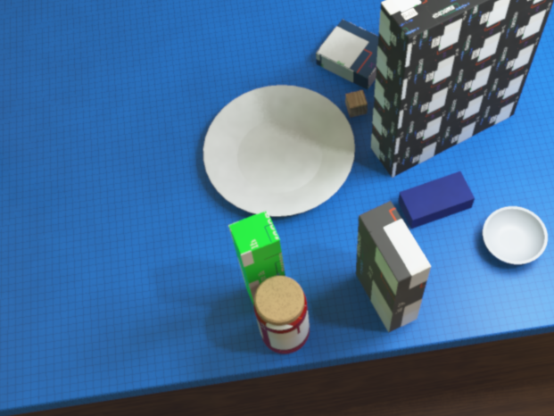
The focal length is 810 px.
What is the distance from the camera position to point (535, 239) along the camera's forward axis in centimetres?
104.2

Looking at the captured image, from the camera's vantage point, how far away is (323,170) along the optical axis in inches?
43.83

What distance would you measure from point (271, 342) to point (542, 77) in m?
0.558

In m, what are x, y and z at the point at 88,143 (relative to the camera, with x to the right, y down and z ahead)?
(-0.270, -0.093, 1.167)

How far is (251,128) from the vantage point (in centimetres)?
115.4

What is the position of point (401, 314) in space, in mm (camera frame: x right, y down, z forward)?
(150, 128, 967)

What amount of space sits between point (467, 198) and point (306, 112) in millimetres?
261

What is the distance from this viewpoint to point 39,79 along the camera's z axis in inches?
48.18

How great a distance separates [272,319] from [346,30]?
492 mm

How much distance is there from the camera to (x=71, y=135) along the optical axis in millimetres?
1175

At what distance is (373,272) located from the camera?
0.947 metres

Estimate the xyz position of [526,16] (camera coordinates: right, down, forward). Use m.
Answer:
(0.285, -0.218, 0.927)

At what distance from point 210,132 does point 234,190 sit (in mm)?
96

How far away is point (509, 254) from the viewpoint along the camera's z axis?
1.041m

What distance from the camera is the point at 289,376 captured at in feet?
5.628

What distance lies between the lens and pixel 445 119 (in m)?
1.040
